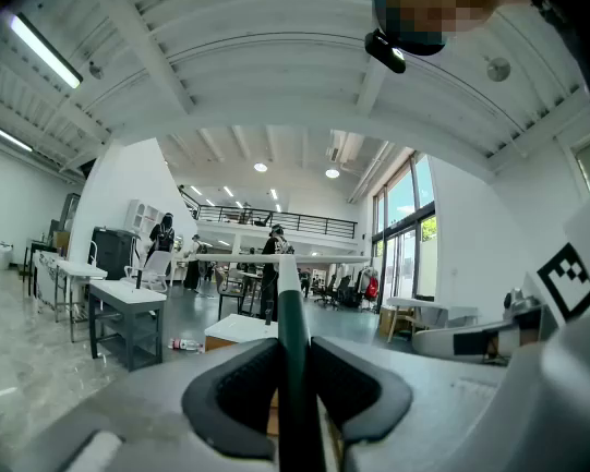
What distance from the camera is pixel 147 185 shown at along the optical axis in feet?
9.71

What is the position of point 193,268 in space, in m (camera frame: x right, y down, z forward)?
(-2.774, 0.856, 3.963)

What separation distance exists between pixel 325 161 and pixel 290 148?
4.887 ft

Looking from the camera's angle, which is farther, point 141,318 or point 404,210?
point 404,210

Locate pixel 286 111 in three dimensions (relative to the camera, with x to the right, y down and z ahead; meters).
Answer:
(-0.074, -1.220, 1.420)

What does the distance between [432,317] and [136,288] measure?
3.44 metres

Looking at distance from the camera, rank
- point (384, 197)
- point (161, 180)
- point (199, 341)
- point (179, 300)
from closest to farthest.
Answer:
point (199, 341)
point (179, 300)
point (161, 180)
point (384, 197)

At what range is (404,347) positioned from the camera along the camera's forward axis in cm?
184.4

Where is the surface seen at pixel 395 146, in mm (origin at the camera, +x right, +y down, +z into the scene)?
(2779, -2534, 3961)

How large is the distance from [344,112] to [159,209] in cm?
447.2

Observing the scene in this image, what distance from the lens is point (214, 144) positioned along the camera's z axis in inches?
239.87

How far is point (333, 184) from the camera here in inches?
274.06

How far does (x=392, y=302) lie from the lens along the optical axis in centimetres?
219.2

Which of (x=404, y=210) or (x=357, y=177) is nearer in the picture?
(x=404, y=210)

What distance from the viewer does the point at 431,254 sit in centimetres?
283.4

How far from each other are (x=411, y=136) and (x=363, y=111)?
1.761 ft

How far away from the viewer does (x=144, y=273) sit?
1.60 metres

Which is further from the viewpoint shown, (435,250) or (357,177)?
(357,177)

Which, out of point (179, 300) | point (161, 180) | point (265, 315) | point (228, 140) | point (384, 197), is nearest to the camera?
point (265, 315)

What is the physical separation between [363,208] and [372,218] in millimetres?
578

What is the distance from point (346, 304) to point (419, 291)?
2.53 meters

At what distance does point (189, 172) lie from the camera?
23.532 feet

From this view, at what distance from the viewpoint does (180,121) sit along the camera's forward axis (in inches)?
57.51
